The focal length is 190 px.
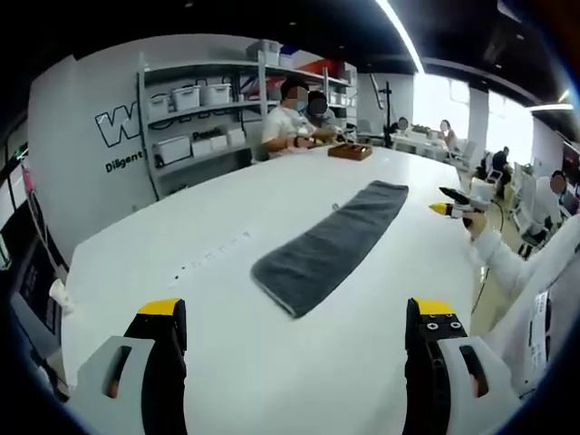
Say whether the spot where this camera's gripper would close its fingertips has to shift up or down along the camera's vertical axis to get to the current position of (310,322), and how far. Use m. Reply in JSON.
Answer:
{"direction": "down", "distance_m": 0.129}

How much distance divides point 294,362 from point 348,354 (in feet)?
0.274

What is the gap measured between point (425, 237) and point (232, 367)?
568 mm

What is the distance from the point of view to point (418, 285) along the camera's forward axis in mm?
334

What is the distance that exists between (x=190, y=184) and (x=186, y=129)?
78.6 cm

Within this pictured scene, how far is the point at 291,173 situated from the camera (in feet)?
3.219

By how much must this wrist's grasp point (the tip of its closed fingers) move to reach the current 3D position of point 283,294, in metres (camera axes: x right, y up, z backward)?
(-0.018, -0.093, -0.216)

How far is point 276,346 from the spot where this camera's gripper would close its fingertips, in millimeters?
205

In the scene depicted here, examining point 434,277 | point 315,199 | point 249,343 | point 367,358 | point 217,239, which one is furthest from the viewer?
point 315,199

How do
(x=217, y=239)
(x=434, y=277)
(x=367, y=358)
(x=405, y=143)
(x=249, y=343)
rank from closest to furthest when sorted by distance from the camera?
(x=367, y=358) → (x=249, y=343) → (x=434, y=277) → (x=217, y=239) → (x=405, y=143)

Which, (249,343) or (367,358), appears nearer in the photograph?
(367,358)

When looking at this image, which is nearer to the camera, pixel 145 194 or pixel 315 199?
pixel 315 199

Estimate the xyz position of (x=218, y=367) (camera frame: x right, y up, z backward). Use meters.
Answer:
(-0.118, -0.235, -0.215)

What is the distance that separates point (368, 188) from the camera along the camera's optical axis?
2.432 feet

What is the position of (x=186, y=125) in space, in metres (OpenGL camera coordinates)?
(-1.453, 1.239, -2.078)

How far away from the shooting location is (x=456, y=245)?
42.0 centimetres

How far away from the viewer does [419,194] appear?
72.5cm

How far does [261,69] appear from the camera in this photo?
1922mm

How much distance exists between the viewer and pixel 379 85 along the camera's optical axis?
15.505ft

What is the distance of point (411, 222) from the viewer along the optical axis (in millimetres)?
539

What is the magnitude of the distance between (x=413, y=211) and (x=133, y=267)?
3.056 ft

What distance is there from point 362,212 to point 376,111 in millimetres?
6002

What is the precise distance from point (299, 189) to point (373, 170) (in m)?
0.514

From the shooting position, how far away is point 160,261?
42.5 cm

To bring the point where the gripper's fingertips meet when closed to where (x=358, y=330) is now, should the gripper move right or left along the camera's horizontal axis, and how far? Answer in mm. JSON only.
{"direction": "right", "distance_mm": 111}

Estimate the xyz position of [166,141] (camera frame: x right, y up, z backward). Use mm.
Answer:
(-1415, 838, -1663)
